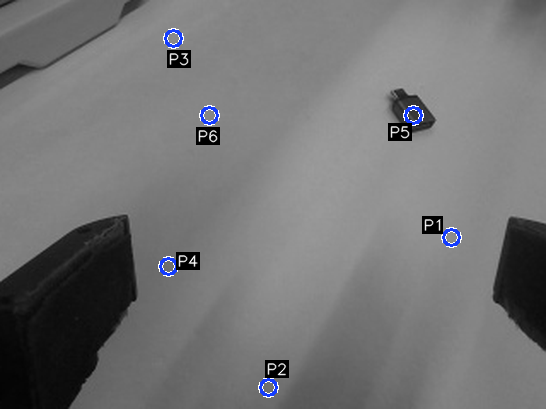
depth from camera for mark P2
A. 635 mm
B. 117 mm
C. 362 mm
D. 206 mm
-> B
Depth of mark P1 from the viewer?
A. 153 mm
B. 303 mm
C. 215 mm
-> A
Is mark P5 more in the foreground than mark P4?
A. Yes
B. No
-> B
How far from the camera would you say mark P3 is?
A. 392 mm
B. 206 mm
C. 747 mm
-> B
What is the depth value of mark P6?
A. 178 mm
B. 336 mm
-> A
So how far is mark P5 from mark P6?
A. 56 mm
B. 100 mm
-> B
